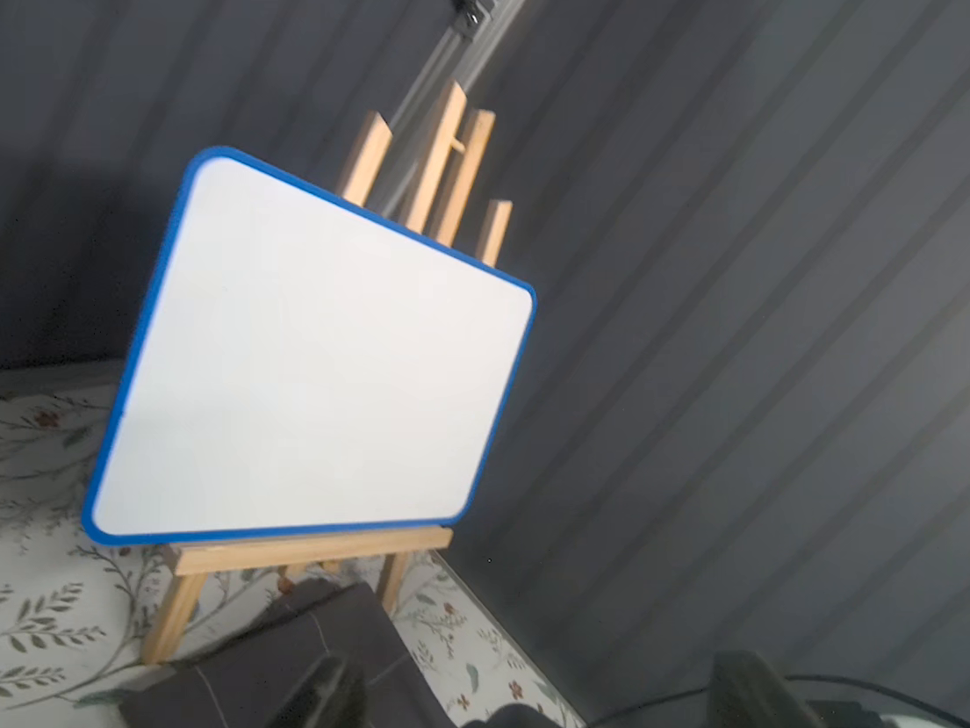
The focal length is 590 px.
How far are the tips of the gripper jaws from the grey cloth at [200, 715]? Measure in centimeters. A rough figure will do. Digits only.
35
